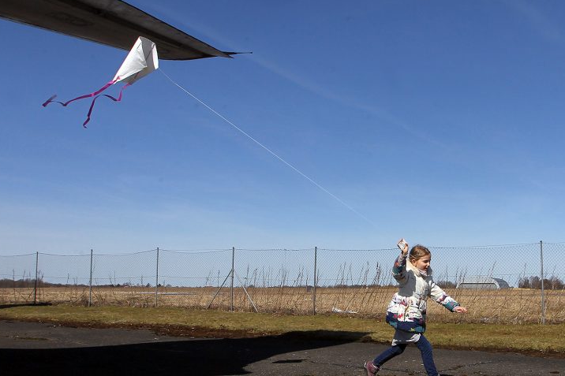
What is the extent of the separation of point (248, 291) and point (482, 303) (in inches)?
344

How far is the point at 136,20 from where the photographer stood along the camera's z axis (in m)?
7.16

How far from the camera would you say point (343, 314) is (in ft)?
59.3

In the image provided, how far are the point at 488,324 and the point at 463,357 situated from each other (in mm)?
6520

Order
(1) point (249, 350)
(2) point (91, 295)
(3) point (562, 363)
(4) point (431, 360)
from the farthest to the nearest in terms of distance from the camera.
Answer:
(2) point (91, 295), (1) point (249, 350), (3) point (562, 363), (4) point (431, 360)

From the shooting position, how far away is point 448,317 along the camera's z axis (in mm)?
16868

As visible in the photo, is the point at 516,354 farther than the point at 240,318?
No

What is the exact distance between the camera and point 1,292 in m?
36.4

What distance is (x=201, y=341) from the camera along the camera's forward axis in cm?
1199

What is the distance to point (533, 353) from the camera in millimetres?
10227

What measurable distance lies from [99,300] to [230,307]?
22.5ft

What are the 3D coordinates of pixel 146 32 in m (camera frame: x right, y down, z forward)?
(-1.67, -1.91, 7.51)

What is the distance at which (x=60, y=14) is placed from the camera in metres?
7.19

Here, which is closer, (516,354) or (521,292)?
(516,354)

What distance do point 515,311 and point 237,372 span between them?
11943mm

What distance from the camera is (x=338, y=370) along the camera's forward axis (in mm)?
8194

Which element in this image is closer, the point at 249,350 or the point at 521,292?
the point at 249,350

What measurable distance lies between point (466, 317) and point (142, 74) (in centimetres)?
1282

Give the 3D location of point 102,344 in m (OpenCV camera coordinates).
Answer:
(-3.41, 2.97, 11.55)

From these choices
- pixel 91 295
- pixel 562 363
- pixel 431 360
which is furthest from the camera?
pixel 91 295

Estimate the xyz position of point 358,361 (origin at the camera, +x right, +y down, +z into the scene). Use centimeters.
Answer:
(112, 256, 906)

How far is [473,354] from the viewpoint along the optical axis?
1000 cm

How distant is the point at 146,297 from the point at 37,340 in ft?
56.3
